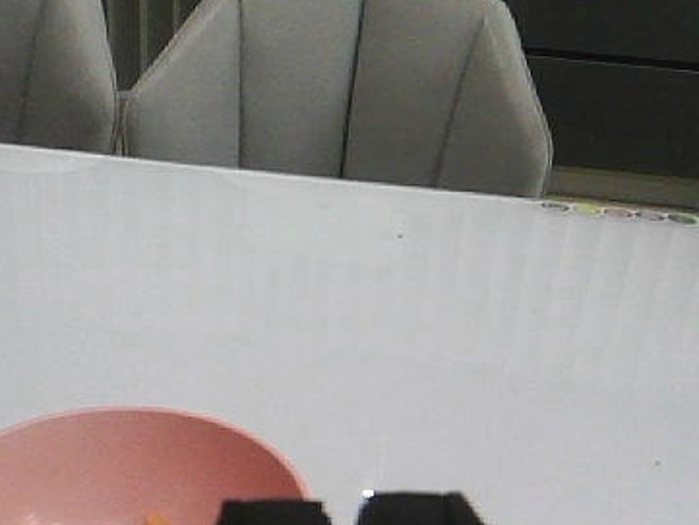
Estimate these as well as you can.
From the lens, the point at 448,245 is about 745 mm away.
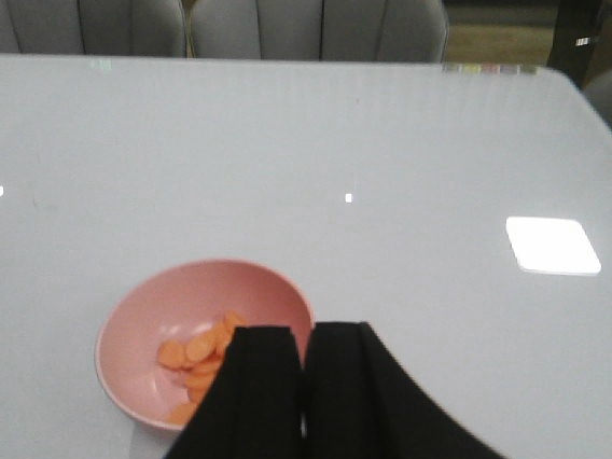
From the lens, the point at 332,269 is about 457 mm away.
